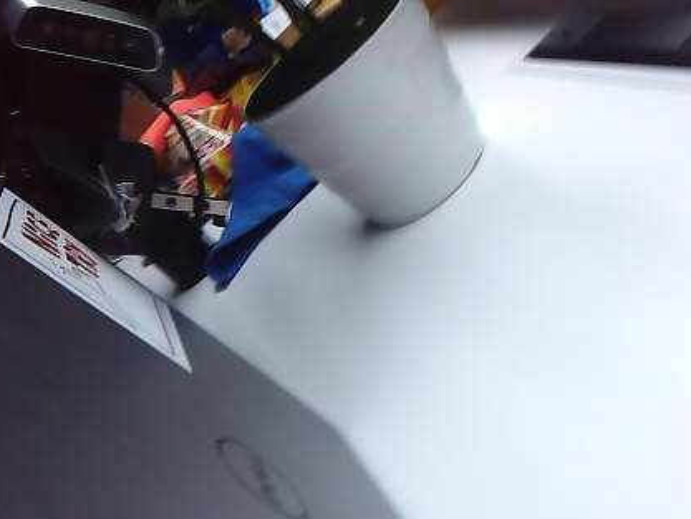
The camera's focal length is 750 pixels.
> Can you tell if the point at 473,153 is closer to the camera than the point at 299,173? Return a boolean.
true
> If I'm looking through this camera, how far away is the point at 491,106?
64.5 centimeters
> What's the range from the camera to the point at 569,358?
37.3 centimeters
